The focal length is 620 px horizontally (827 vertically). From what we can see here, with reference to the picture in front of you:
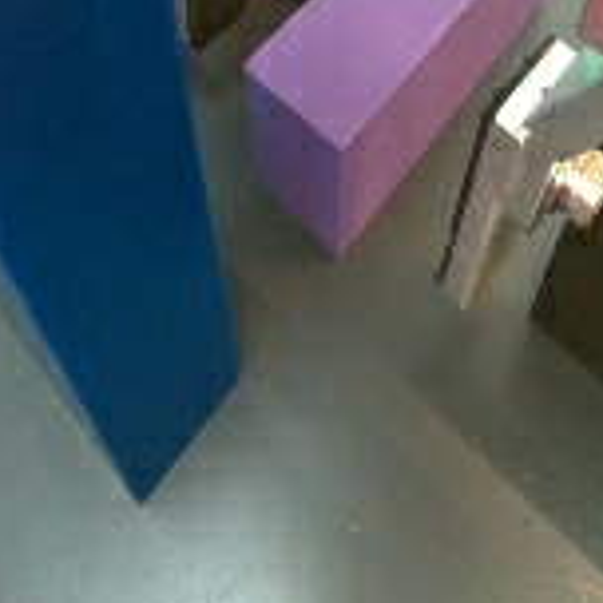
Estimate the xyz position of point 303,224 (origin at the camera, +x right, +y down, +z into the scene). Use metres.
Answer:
(0.000, -0.015, 0.158)

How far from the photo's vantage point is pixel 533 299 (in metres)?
0.148

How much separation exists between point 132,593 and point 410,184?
9.8 cm

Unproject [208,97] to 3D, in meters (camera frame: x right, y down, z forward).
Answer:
(-0.027, -0.044, 0.177)

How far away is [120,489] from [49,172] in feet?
0.237

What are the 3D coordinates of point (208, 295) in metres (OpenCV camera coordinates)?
(-0.017, -0.001, 0.115)

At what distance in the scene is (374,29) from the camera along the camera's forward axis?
0.470 feet

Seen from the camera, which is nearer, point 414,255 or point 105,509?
point 105,509

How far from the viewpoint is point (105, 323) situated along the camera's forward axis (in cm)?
9.5

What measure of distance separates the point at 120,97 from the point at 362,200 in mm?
81

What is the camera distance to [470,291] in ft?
0.443

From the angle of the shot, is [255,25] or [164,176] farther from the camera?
[255,25]

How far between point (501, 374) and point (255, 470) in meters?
0.057

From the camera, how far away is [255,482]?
132 mm

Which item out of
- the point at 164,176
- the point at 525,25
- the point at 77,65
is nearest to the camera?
the point at 77,65

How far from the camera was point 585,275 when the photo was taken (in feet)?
0.414

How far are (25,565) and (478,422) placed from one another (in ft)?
0.316

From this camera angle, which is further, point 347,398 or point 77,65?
point 347,398

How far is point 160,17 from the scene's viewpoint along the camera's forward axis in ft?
0.248

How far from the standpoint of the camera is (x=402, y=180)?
16.3 centimetres

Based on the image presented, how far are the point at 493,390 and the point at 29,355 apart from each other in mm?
107

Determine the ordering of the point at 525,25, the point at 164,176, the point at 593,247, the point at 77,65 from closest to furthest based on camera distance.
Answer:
1. the point at 77,65
2. the point at 164,176
3. the point at 593,247
4. the point at 525,25

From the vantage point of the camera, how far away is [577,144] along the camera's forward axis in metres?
0.102
